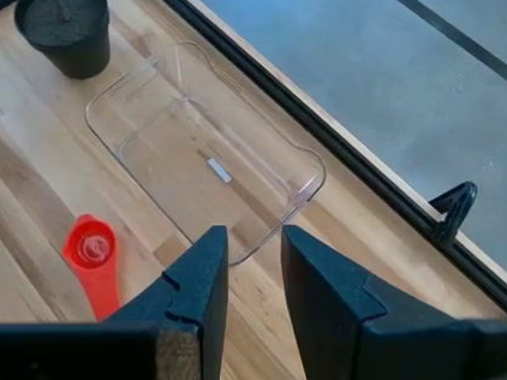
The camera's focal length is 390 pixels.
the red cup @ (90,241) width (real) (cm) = 5
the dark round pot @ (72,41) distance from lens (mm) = 491
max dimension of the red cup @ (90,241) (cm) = 12
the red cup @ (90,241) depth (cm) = 48
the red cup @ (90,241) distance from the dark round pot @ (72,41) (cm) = 25
